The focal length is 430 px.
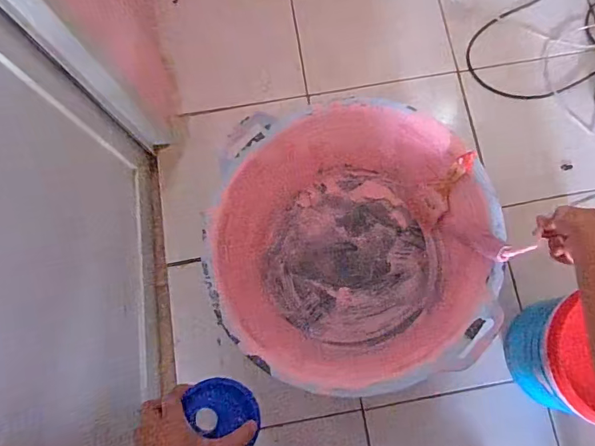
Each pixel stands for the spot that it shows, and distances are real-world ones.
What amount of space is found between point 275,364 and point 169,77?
614mm

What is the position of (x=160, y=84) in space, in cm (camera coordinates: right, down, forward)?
(-25.2, -25.8, 87.9)

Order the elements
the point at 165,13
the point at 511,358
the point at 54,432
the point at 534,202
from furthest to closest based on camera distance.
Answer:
the point at 165,13 > the point at 534,202 > the point at 511,358 > the point at 54,432

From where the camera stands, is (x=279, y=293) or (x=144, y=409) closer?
(x=144, y=409)

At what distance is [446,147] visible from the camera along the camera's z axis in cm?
62.8

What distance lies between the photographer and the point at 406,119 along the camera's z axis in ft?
2.109

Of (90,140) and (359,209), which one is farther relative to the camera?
(359,209)

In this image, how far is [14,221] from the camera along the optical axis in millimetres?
558

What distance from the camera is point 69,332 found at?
0.605 metres

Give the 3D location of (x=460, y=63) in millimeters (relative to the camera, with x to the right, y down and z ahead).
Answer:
(337, -322, 859)

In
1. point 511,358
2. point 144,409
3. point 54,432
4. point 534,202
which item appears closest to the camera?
point 144,409

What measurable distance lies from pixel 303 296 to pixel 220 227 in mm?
209

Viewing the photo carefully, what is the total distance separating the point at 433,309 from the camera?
0.695 m

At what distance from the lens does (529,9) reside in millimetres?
882

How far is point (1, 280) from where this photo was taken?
52.1cm

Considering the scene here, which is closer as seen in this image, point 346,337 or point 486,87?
point 346,337

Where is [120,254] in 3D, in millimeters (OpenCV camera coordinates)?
(-281, 57, 738)

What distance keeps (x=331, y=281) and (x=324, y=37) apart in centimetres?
52.7

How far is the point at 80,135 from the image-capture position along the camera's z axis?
688 mm

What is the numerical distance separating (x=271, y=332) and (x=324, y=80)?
53.6 cm

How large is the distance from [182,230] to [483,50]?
71.6cm

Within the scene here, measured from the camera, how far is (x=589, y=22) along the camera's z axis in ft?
2.814

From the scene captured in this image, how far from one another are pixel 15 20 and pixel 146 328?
0.469m
